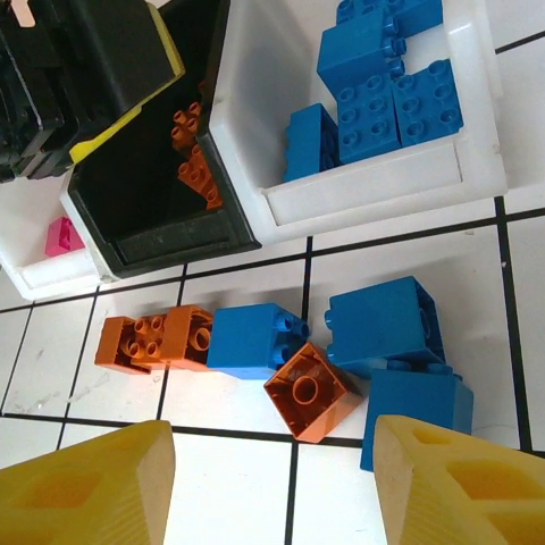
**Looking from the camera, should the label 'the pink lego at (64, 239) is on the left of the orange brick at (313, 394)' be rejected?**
No

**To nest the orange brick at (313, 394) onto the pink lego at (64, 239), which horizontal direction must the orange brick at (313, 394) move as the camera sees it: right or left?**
Left

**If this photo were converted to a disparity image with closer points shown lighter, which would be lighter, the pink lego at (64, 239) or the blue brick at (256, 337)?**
The blue brick

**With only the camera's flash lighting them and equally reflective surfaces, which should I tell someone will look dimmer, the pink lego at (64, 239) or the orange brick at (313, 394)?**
The pink lego

